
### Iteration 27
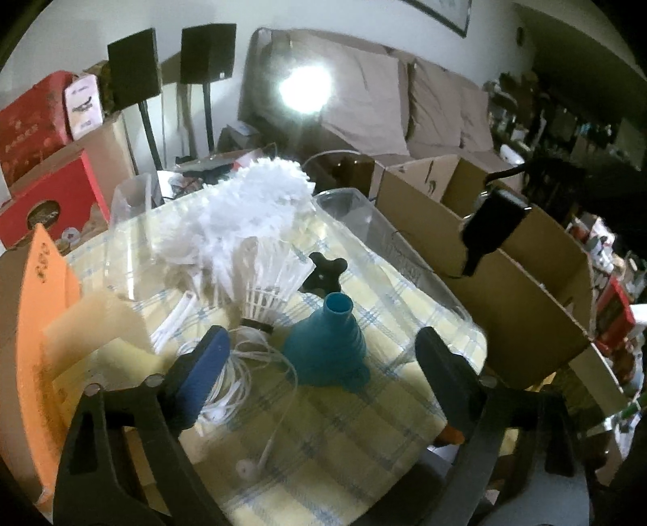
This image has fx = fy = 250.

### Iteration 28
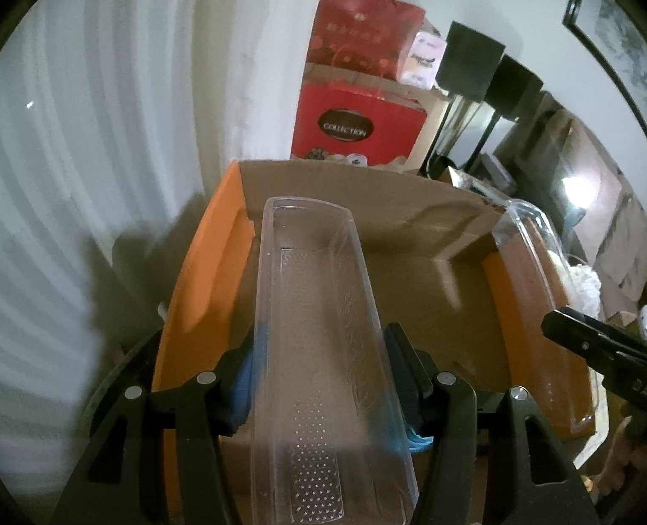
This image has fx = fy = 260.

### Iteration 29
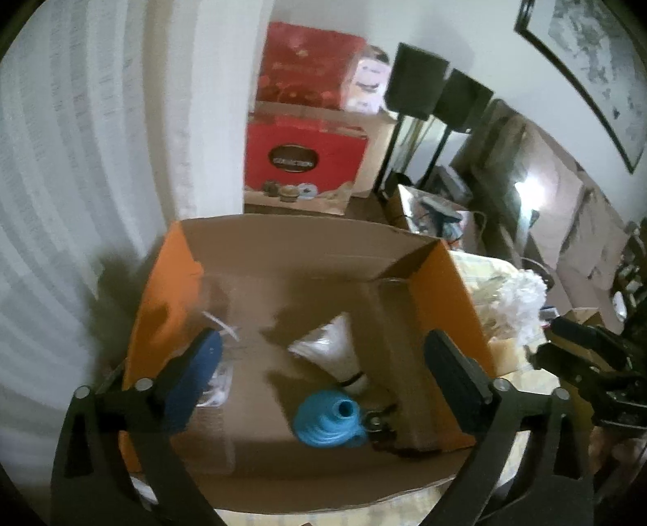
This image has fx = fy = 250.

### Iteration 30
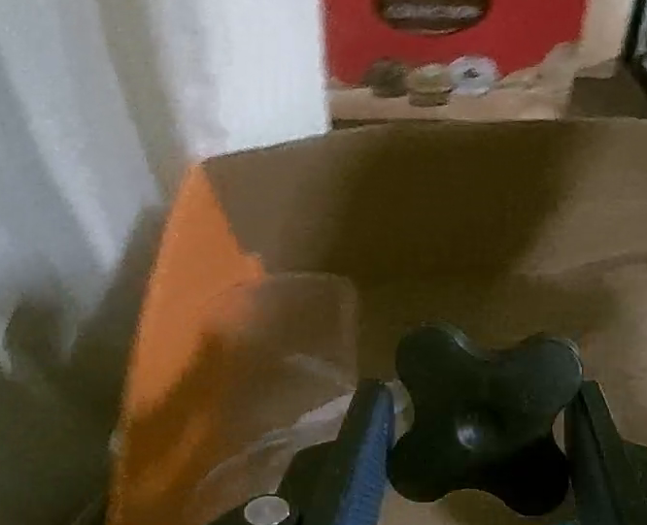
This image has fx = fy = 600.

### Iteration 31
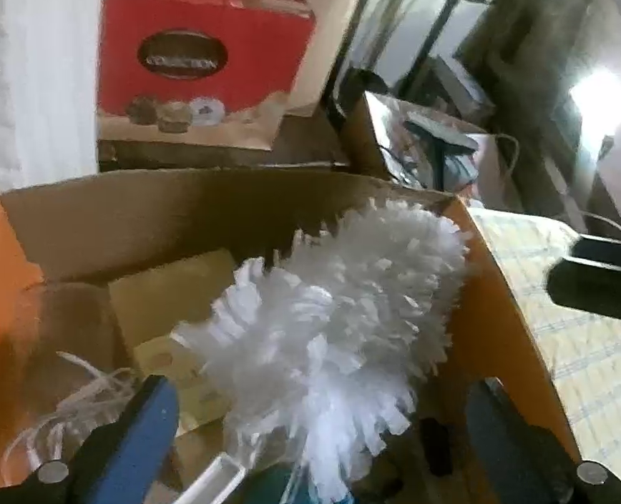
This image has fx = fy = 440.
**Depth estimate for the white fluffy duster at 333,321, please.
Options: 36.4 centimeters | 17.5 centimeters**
17.5 centimeters

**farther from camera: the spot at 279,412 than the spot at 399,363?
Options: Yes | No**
No

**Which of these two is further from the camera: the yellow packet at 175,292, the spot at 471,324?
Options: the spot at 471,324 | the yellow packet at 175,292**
the spot at 471,324

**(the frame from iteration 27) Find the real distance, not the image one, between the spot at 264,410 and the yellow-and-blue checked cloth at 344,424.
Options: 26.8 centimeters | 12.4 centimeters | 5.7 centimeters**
5.7 centimeters

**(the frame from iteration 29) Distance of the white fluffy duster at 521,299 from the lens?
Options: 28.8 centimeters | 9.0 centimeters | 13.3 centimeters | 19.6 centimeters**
28.8 centimeters

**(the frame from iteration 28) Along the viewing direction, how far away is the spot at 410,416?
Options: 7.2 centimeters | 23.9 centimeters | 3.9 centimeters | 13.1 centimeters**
7.2 centimeters

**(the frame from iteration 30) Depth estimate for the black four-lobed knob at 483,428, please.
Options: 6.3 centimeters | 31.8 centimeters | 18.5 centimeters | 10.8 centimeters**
10.8 centimeters

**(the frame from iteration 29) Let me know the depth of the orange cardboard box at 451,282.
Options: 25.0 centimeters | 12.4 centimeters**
25.0 centimeters

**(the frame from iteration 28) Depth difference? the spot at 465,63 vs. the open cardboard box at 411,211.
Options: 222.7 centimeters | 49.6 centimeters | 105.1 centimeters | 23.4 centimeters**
23.4 centimeters

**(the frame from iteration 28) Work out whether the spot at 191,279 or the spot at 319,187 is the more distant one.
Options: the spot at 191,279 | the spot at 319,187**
the spot at 319,187

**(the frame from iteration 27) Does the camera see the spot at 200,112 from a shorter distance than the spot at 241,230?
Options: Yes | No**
No

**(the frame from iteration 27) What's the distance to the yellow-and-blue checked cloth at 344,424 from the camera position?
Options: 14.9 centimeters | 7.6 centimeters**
14.9 centimeters

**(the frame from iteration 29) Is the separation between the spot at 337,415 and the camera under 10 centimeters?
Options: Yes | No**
No

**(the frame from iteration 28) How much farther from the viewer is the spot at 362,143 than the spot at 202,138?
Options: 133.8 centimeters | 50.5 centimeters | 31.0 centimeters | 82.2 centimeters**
31.0 centimeters

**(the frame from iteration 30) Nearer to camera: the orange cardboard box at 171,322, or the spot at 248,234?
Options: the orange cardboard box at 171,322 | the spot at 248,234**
the orange cardboard box at 171,322

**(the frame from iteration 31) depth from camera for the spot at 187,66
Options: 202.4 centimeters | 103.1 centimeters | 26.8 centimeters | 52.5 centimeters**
52.5 centimeters

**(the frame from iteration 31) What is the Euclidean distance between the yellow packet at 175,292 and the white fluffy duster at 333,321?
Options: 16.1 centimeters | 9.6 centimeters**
9.6 centimeters

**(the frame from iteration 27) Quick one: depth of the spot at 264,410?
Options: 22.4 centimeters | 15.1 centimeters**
15.1 centimeters

